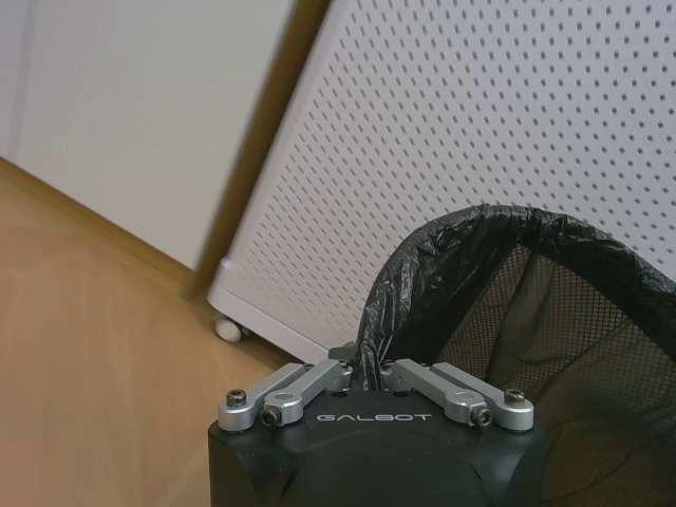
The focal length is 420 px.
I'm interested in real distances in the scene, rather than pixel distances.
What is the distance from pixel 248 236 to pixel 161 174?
19.8 cm

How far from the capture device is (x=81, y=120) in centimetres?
75.4

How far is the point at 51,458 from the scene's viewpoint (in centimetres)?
49.1

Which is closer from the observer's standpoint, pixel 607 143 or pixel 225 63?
pixel 607 143

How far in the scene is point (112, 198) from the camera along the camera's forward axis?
2.562 ft

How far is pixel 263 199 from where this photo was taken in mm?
662

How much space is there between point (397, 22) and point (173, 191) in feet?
1.49

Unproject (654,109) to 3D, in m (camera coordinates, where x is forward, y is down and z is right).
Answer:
(0.473, -0.173, 0.360)

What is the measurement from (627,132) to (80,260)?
92.3cm

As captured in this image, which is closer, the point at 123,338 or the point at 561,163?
the point at 561,163

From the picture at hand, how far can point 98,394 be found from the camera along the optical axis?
23.10 inches

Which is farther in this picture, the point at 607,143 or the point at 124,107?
the point at 124,107

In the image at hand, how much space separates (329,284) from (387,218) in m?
0.14

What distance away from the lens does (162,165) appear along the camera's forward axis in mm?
718

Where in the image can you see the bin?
(549, 318)

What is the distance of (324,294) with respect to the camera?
0.67 meters

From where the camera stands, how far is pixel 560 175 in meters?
0.52

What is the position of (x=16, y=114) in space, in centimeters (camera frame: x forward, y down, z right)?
(79.5, -28.1, -62.5)
